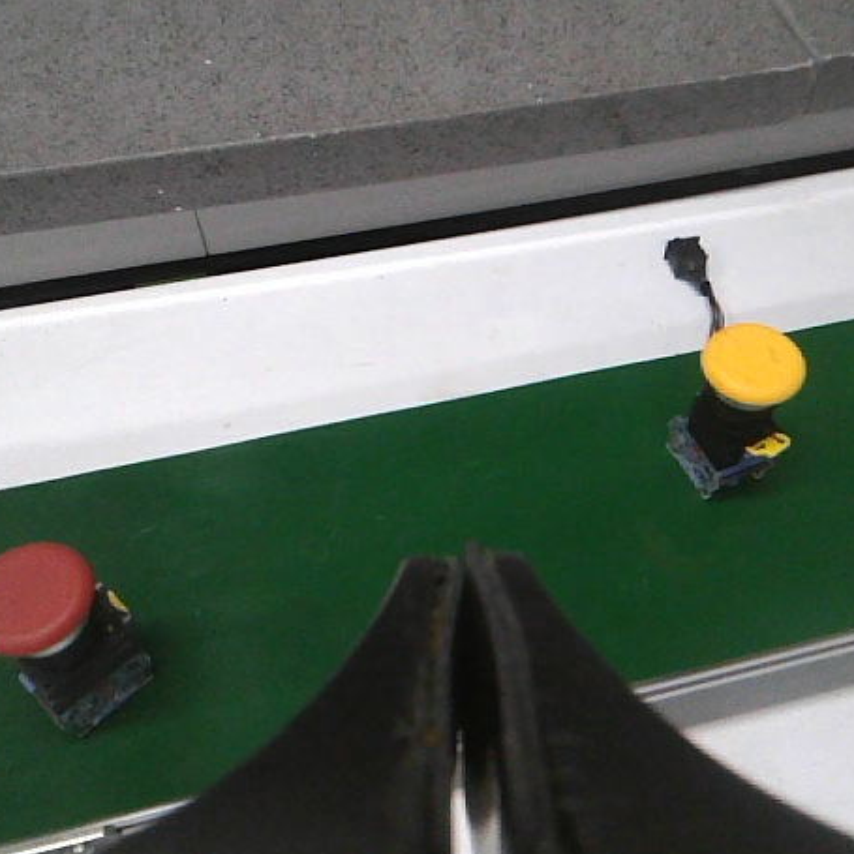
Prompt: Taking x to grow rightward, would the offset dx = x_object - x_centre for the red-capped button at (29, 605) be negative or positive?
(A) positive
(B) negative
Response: (B)

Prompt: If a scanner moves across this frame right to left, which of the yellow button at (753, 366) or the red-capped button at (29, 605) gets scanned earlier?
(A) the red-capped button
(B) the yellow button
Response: (B)

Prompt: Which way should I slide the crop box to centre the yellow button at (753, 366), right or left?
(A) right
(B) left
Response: (A)

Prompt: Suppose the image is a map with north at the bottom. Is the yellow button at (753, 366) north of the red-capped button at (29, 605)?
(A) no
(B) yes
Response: (A)

